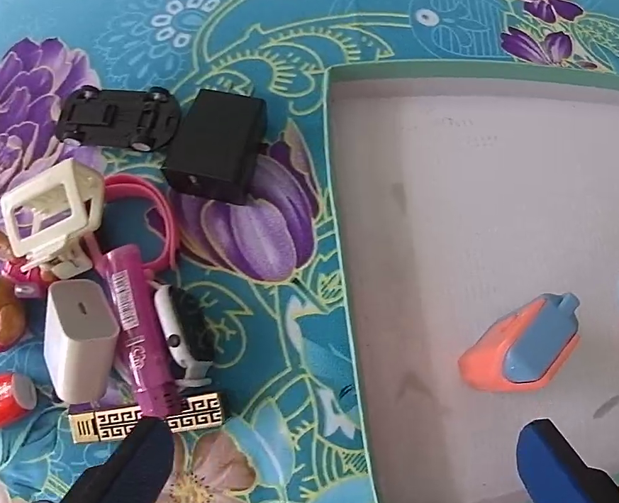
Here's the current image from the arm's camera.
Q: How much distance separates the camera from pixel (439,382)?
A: The camera is 20cm from pixel (439,382).
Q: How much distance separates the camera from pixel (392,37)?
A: The camera is 24cm from pixel (392,37).
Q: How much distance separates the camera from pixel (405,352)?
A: The camera is 20cm from pixel (405,352).
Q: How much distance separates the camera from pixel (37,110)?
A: The camera is 24cm from pixel (37,110).
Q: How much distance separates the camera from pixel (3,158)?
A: The camera is 23cm from pixel (3,158).
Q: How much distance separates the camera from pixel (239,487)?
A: The camera is 19cm from pixel (239,487).
